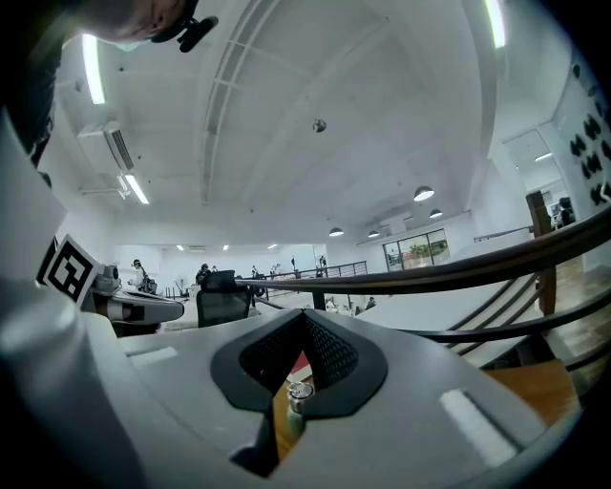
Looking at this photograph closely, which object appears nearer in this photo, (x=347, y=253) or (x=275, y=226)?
(x=275, y=226)

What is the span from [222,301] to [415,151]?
443.7 centimetres

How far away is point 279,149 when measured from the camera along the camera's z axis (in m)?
2.619

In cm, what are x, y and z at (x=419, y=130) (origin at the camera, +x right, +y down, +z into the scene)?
(235.1, -226.5, 207.6)

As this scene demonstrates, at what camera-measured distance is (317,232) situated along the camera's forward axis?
17.290 feet

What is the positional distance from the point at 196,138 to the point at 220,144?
0.474 meters

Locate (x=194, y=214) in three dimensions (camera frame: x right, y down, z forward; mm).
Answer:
(-3222, -719, 3495)

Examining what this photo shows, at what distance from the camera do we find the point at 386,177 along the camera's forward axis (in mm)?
3489

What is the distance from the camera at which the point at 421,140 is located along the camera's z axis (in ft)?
7.574

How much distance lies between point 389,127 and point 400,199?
290.7 centimetres

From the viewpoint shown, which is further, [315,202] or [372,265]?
[372,265]

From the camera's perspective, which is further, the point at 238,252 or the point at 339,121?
the point at 238,252

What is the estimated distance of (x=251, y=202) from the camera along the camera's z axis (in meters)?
4.224

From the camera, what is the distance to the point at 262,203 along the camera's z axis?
4328 mm

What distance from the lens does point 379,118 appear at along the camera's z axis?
2.017 metres

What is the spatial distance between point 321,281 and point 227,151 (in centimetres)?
304.6

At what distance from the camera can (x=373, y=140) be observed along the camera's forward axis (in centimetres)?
249.6

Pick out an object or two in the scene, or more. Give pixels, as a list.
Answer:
- cup (297, 398)
